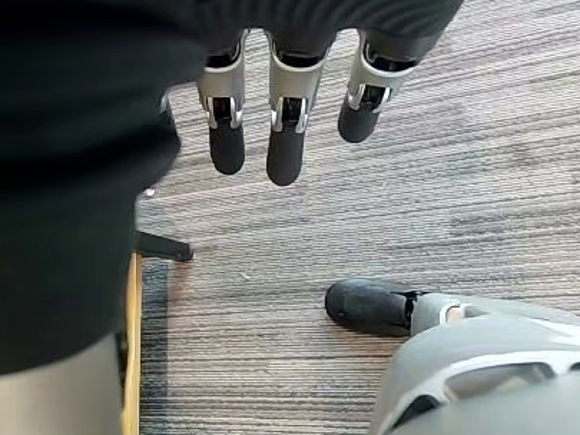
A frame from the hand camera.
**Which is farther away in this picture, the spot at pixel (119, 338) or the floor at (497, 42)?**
The floor at (497, 42).

